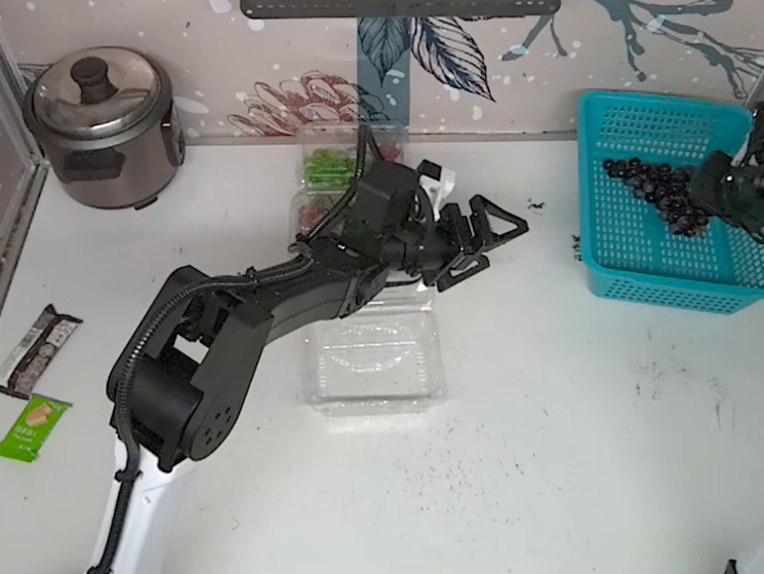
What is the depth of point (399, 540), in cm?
84.0
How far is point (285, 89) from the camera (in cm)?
122.0
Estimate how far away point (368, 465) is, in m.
0.895
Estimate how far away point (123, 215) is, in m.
1.144
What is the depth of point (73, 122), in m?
1.061
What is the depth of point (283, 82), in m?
1.202
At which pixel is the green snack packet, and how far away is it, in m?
(24, 438), 0.906 m
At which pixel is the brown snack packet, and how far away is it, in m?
(33, 354), 0.972 m
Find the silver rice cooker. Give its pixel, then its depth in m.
(108, 123), 1.014 m
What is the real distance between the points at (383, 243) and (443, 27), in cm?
46.5
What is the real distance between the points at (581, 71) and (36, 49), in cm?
85.4
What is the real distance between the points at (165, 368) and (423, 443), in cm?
43.9
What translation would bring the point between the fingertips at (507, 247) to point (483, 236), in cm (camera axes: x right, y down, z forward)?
-4.6, -1.8, -9.5
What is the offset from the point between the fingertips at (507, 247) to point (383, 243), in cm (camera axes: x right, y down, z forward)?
-15.9, -1.2, -12.4
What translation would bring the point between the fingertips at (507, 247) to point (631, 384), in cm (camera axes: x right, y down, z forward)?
16.5, 17.7, 2.8
